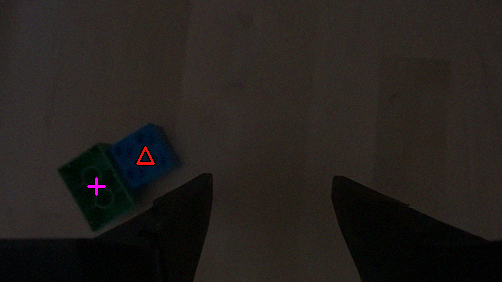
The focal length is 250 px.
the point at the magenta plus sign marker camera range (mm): 159
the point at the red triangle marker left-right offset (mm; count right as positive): -78
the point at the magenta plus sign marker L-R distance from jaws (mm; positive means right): -109
